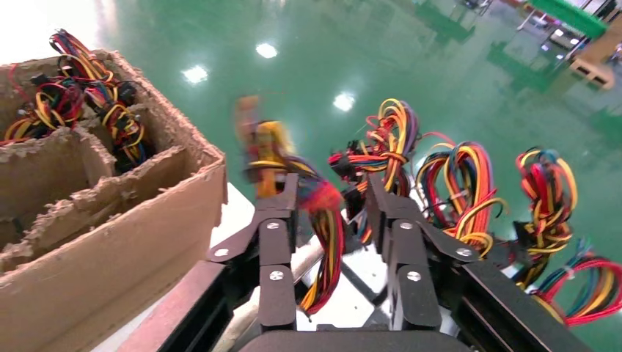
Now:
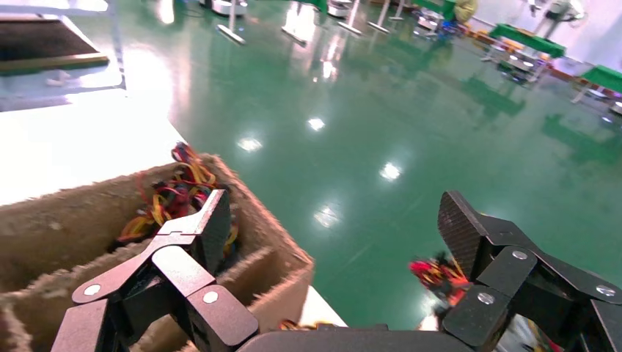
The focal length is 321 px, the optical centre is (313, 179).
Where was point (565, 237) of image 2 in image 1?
[497, 158]
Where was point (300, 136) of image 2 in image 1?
[249, 63]
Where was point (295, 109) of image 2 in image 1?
[242, 32]
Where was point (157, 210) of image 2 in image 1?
[41, 109]
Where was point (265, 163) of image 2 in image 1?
[208, 90]
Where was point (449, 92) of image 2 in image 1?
[403, 17]
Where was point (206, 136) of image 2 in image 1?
[136, 58]
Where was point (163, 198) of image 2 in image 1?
[48, 95]
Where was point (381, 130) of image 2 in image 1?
[332, 55]
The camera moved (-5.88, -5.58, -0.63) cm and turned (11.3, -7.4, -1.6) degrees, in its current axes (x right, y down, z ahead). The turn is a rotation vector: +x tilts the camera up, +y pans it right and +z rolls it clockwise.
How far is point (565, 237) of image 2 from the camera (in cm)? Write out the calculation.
In image 1: (497, 158)
Lens distortion: small
Corrected for the turn = (497, 158) rotated by (-11.3, 7.4, 1.6) degrees = (559, 229)
Shift in y = 229 - 237 = -8 px, too small to triangulate
Estimated depth: about 215.3 cm
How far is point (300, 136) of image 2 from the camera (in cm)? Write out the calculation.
In image 1: (249, 63)
Lens distortion: small
Corrected for the turn = (249, 63) rotated by (-11.3, 7.4, 1.6) degrees = (296, 131)
Shift in y = 131 - 136 = -5 px, too small to triangulate
Estimated depth: about 242.3 cm
